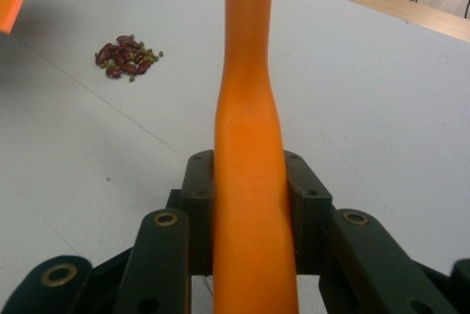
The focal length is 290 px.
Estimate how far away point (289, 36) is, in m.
0.298
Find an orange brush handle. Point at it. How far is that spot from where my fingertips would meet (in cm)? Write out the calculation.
Where the fingertips would meet: at (239, 179), depth ≈ 11.2 cm
Orange brush handle: at (255, 284), depth ≈ 7.1 cm
Ahead = object depth - fingertip depth = 7.1 - 11.2 = -4.1 cm
Right of the fingertips ≈ 0.1 cm
Down from the fingertips ≈ 2.3 cm
Total distance = sqrt(ahead^2 + right^2 + down^2) = sqrt((-4.1)^2 + 0.1^2 + 2.3^2) = 4.7 cm
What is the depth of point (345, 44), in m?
0.292
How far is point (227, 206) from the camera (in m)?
0.084
